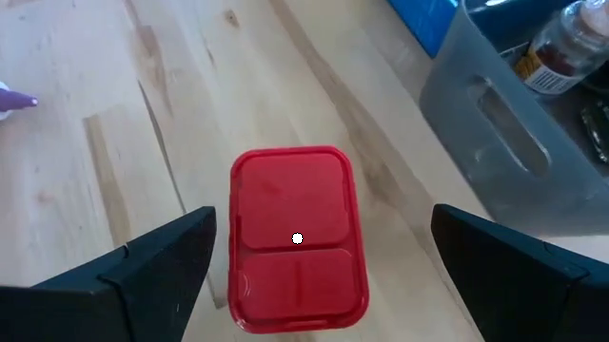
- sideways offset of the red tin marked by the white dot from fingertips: left by 12 millimeters
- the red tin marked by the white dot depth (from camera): 108 millimeters
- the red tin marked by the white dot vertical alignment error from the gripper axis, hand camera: down by 5 millimeters
